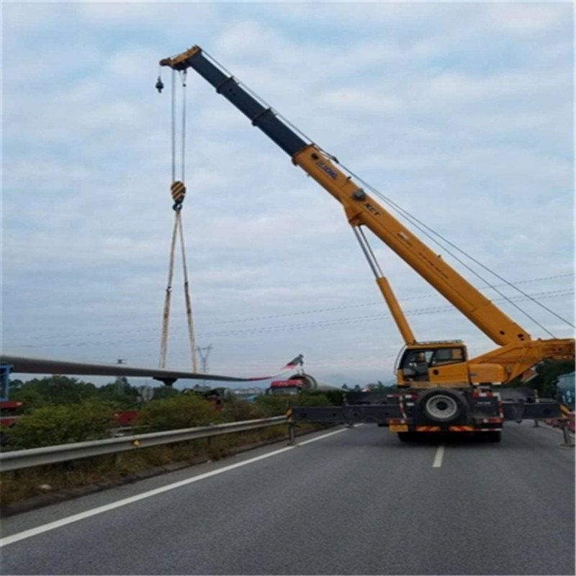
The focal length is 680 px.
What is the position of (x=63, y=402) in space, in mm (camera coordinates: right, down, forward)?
(-3997, 2034, 12102)

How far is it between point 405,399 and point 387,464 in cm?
397

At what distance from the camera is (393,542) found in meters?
6.57

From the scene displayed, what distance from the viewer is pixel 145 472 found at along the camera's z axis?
1104cm

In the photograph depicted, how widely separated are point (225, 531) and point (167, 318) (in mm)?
14609

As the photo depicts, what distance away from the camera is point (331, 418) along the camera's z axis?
17781mm

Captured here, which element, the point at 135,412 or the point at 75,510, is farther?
the point at 135,412

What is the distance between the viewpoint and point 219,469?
11.9 metres

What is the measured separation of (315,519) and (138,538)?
201 centimetres

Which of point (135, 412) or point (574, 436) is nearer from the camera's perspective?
point (135, 412)

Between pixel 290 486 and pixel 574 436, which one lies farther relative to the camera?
pixel 574 436

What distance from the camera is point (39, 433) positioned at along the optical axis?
988cm

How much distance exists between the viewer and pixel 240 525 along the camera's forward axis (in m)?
7.33

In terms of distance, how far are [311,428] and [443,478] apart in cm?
1326

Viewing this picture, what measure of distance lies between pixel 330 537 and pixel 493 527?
71.9 inches

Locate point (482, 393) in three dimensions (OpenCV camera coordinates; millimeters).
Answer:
(4728, 2561, 16484)

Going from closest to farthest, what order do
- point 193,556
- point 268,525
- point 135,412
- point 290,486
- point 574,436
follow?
point 193,556 < point 268,525 < point 290,486 < point 135,412 < point 574,436

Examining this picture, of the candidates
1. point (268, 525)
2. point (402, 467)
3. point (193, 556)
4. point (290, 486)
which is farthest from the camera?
point (402, 467)

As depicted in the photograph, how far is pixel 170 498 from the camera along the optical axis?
891 cm

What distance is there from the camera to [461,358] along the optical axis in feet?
60.0

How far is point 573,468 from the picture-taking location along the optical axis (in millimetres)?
12055

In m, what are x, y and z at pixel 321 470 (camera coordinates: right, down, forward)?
(0.59, 3.20, 11.90)

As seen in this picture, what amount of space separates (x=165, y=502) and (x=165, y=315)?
12.9 meters
